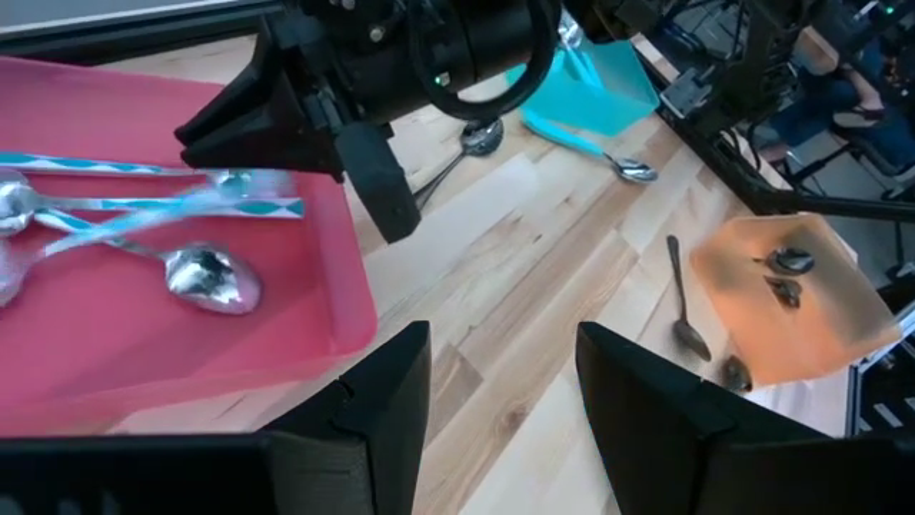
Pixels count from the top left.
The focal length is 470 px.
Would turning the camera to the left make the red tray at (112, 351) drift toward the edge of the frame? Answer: no
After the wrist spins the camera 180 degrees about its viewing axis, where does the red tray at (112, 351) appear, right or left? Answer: right
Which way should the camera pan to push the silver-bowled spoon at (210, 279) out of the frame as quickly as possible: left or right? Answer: right
